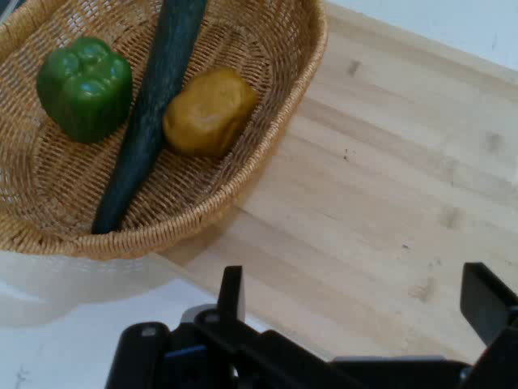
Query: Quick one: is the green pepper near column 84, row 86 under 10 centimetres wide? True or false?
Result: true
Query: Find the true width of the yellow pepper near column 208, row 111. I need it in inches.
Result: about 3.4 inches
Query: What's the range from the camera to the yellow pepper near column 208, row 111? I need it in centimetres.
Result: about 40.7 centimetres
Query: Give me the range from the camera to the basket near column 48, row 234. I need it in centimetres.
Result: about 34.2 centimetres
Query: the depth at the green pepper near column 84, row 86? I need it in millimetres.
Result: about 386 millimetres
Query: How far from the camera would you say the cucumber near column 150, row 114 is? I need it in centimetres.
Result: about 42.3 centimetres
